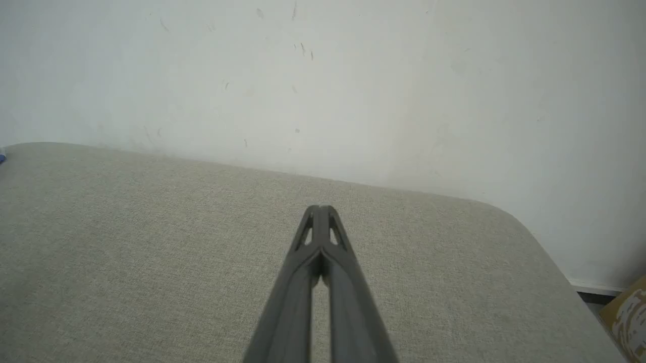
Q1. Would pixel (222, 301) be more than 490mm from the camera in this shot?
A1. no

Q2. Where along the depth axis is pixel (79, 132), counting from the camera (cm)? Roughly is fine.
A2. about 67cm

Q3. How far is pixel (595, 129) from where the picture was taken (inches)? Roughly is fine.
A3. about 17in

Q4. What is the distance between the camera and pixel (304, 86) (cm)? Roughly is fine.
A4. about 49cm

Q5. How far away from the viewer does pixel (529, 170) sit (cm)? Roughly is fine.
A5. about 51cm

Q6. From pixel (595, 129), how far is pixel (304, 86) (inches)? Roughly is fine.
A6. about 22in

